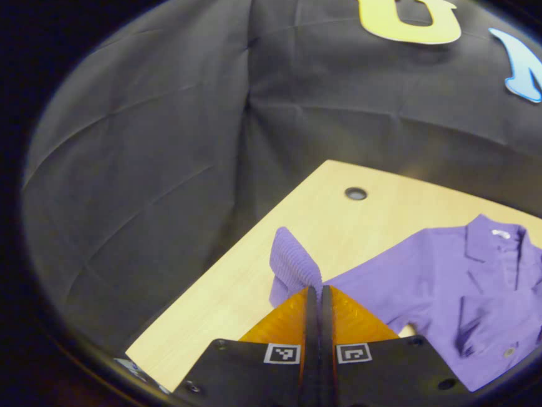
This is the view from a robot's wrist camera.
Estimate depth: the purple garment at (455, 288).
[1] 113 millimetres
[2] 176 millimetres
2
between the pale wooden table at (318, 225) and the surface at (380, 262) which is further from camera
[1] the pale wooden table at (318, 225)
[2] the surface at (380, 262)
1
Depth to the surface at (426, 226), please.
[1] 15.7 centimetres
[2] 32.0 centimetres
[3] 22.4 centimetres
2
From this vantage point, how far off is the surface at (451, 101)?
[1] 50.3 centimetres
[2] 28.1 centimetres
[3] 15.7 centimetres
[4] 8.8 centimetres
2
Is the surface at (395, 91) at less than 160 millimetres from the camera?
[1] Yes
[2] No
2
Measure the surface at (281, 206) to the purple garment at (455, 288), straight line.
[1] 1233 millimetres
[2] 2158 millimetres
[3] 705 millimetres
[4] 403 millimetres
4
